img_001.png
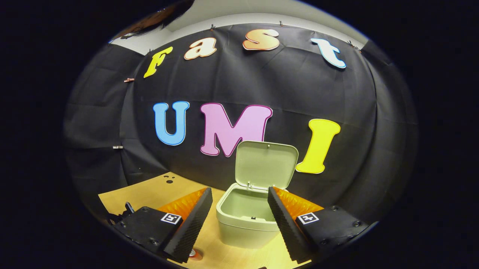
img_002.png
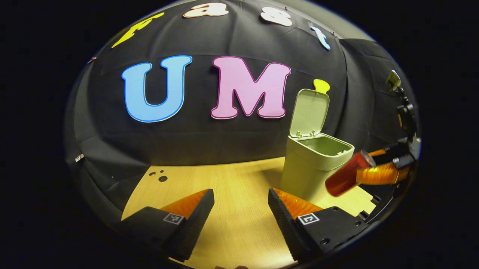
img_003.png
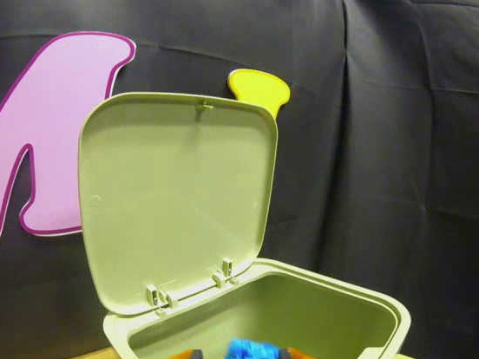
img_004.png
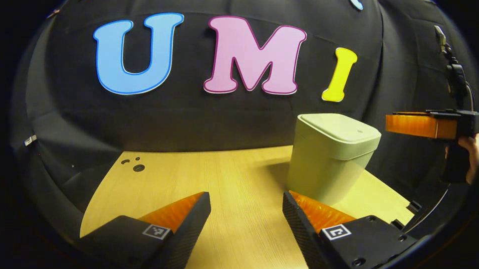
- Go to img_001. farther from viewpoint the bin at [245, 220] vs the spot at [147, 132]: the spot at [147, 132]
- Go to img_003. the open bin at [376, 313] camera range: 7 inches
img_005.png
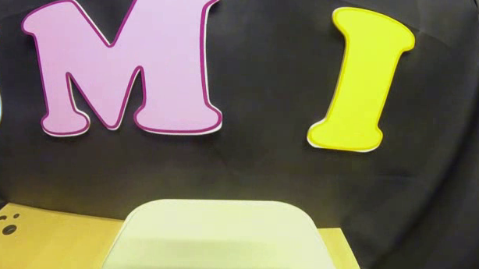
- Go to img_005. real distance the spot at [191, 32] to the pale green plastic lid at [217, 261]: 13 inches
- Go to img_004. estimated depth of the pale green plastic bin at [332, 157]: 12 inches
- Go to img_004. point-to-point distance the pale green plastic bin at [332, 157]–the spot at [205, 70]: 17 inches
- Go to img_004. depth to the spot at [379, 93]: 24 inches
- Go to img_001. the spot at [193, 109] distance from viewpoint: 23 inches
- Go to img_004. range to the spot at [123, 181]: 18 inches
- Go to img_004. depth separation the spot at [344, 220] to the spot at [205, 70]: 14 inches
